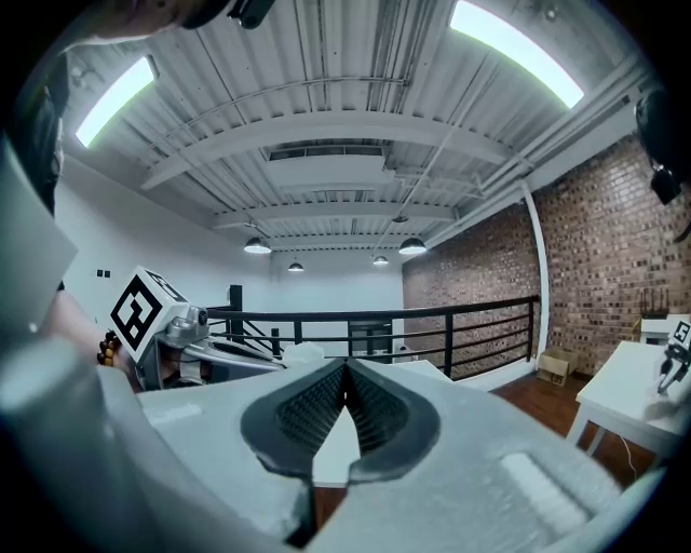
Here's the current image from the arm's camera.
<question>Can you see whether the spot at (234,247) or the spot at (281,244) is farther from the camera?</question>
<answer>the spot at (281,244)</answer>
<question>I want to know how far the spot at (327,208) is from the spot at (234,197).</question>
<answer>1.9 meters</answer>
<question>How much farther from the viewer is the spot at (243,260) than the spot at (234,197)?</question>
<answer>2.0 meters</answer>
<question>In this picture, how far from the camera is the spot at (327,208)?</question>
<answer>3.2 meters</answer>
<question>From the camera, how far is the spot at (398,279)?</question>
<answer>5.9 meters</answer>
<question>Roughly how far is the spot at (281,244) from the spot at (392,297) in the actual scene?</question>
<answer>4.3 meters</answer>
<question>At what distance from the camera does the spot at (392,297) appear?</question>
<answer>5.9 meters</answer>
